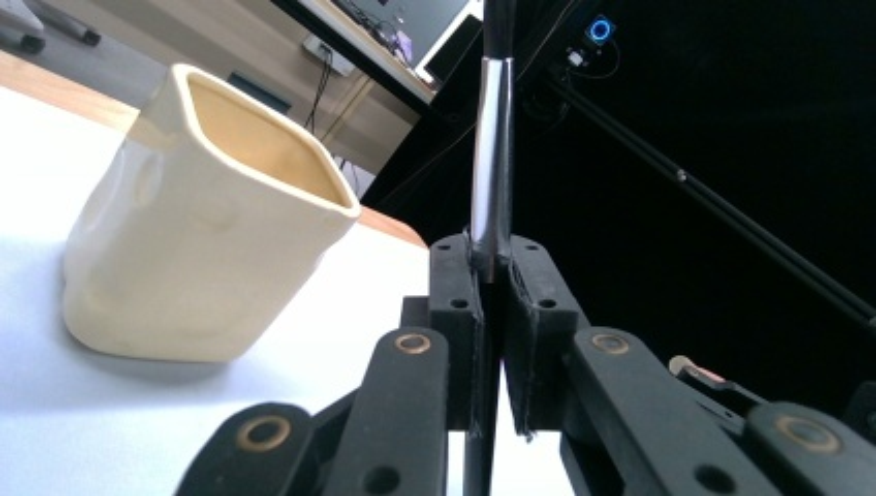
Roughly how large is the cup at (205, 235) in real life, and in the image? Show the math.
Physical size ~ 13.1 cm
Edge pixels: (133, 356), (278, 115)
Apparent size = sqrt((278 - 133)**2 + (356 - 115)**2) = 281 px
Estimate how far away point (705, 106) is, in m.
1.19
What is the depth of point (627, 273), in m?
1.24
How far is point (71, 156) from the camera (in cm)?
26.7
